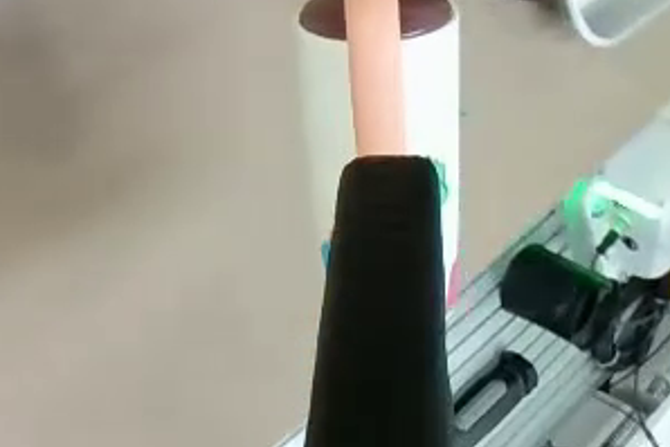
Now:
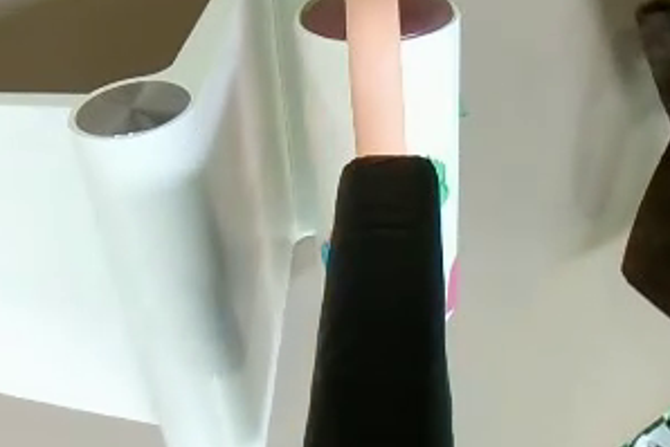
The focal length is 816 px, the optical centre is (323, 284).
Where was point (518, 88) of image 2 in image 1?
out of view
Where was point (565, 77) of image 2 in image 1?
out of view
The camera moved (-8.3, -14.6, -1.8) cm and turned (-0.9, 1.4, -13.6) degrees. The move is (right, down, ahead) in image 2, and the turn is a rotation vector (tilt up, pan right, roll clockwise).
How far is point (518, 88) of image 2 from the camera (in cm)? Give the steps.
Match in image 1: out of view, so can't triangulate
Depth by eye ≈ 32.0 cm
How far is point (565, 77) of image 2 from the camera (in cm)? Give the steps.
Match in image 1: out of view, so can't triangulate
Depth by eye ≈ 33.2 cm
